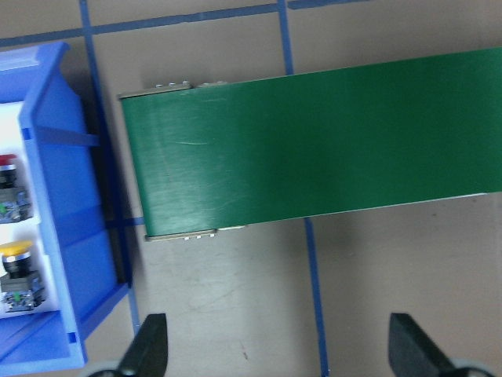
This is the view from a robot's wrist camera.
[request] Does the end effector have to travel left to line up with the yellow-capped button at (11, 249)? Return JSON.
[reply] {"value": true}
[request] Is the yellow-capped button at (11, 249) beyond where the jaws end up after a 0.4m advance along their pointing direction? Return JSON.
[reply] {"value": false}
